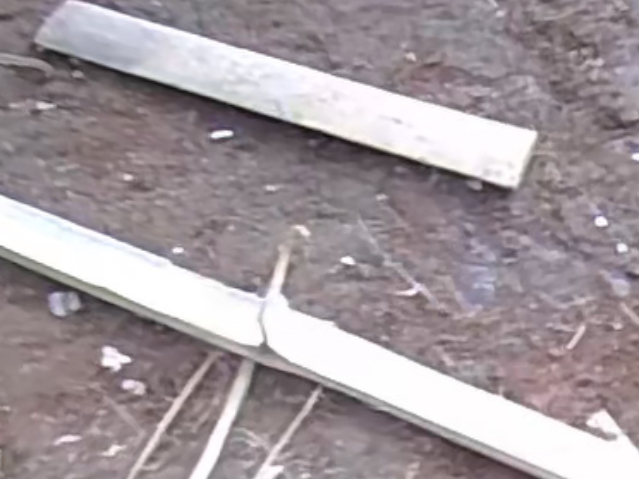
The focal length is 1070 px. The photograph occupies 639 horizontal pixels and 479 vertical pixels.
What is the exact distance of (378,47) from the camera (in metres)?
0.737

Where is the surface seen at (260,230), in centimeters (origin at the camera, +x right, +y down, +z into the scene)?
(-3.6, -0.5, 64.9)

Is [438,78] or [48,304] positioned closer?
[48,304]

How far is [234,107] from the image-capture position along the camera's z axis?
0.696 metres

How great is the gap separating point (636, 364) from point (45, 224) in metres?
0.345

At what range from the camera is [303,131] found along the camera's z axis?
681 mm

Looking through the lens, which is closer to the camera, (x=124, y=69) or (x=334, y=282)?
(x=334, y=282)

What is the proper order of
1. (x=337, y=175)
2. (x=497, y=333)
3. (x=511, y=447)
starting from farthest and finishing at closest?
1. (x=337, y=175)
2. (x=497, y=333)
3. (x=511, y=447)

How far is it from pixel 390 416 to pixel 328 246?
11.7 centimetres

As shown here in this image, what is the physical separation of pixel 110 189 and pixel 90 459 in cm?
17.8

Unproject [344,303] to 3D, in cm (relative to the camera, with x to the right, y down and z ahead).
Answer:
(1.4, 3.6, 61.3)

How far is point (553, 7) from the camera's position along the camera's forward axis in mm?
743

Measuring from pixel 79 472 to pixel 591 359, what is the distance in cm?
28.2

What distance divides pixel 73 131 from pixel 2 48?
94 millimetres

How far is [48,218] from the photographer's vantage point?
0.630 m

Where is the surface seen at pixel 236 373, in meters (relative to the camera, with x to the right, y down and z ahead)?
(-0.045, 0.073, 0.589)

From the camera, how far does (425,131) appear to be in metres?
0.664

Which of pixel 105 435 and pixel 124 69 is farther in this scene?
pixel 124 69

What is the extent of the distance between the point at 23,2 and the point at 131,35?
0.100 meters

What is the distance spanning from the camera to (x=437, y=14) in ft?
2.485

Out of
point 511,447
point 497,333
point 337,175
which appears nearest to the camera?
point 511,447

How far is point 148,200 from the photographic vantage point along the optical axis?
66.6 cm

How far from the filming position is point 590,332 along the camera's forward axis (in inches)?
23.64
